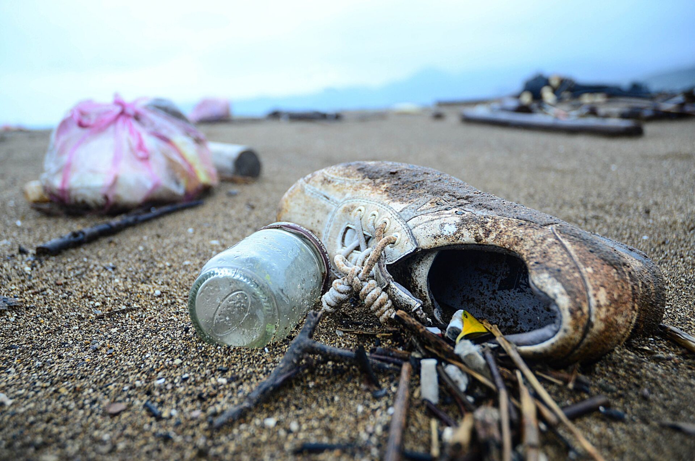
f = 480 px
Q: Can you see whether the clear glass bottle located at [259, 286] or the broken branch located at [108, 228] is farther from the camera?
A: broken branch
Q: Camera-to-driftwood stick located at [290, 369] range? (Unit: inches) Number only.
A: 11.3
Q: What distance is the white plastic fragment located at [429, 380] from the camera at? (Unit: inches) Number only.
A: 10.9
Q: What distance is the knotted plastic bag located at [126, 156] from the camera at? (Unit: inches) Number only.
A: 23.1
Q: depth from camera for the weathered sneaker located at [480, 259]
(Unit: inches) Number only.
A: 13.9
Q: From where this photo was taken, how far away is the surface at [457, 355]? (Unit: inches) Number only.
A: 11.2
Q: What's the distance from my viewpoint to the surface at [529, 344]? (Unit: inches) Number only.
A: 10.9
